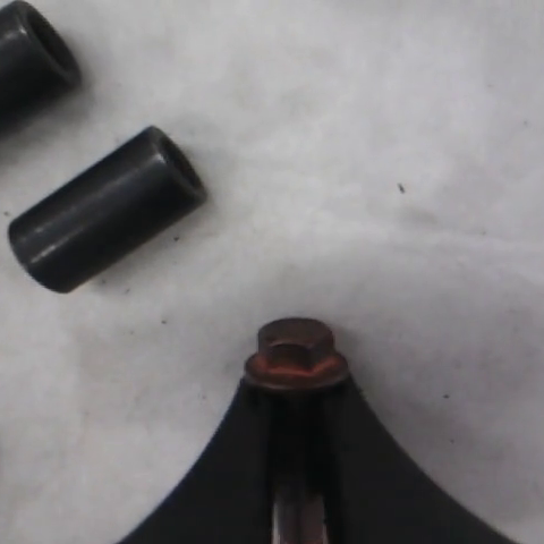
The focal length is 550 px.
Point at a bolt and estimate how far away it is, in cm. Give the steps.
Position in the image: (295, 359)
Endpoints: (255, 354), (339, 354)
Size in the image = 339 - 255 = 84 px
True size ~ 1.6 cm
Depth = focal length * true size / size in the image = 550 * 1.6 / 84 = 10.5 cm
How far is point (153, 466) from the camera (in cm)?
11.9
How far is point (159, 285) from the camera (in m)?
0.114
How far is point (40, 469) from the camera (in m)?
0.120
